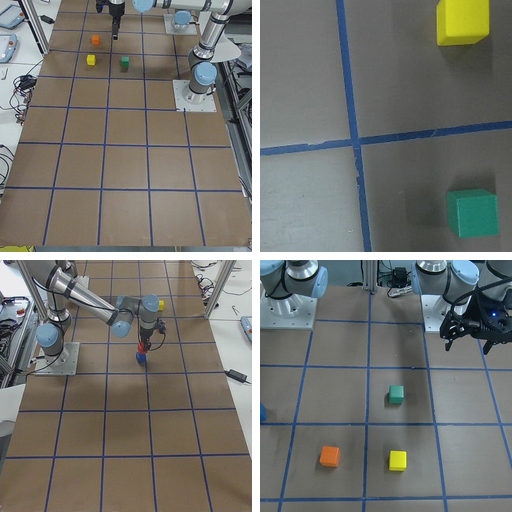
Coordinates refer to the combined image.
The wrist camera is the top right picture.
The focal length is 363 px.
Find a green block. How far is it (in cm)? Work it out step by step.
Position in the image: (473, 214)
Endpoints: (448, 215), (498, 211)
Apparent span = sqrt((498 - 448)**2 + (215 - 211)**2) = 50 px
Physical span ~ 6.2 cm
Depth = focal length * physical span / apparent span = 363 * 6.2 / 50 = 45.0 cm
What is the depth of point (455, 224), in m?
0.46
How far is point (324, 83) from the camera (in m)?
0.47
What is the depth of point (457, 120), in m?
0.47
